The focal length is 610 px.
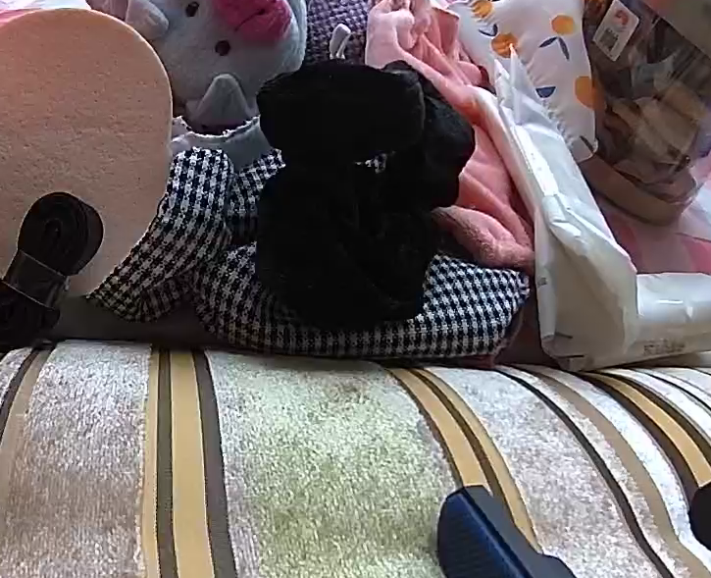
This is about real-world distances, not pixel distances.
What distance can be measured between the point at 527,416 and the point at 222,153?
4.52 inches

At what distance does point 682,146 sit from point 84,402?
13.16 inches

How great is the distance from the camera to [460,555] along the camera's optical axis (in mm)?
104

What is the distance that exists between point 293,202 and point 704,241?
341 millimetres

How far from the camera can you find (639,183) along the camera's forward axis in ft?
1.081

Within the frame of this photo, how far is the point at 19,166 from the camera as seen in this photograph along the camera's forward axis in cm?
16.8

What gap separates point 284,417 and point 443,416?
0.042m

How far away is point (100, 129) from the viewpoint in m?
0.178

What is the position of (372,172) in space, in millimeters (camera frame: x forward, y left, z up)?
(175, -6, 34)

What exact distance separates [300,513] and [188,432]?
0.031 m

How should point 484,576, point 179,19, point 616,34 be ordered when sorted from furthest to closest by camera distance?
point 616,34
point 179,19
point 484,576

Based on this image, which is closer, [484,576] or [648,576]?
[484,576]

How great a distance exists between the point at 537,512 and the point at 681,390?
118mm

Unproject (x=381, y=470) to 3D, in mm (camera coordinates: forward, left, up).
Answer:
(126, -7, -38)

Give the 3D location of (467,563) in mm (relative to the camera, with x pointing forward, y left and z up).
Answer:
(101, -23, -48)

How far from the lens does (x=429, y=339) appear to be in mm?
187

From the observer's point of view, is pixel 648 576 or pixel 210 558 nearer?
pixel 210 558

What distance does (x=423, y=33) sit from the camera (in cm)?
26.5

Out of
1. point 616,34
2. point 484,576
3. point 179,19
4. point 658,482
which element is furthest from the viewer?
point 616,34

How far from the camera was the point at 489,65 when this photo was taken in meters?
0.309

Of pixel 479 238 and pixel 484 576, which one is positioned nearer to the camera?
pixel 484 576

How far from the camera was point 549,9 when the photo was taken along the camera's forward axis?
29.1 cm

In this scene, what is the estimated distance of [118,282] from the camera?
6.44 inches
